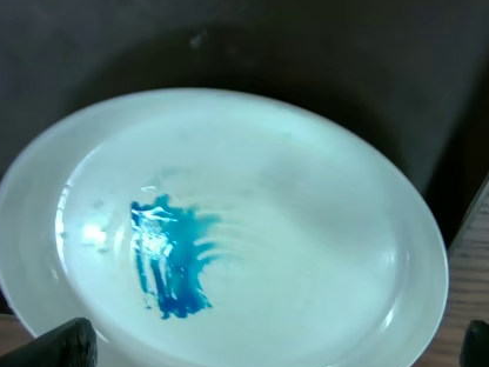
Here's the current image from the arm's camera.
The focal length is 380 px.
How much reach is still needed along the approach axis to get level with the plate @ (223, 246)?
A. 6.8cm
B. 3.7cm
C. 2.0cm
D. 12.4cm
A. 6.8cm
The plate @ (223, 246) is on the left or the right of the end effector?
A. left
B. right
A. left
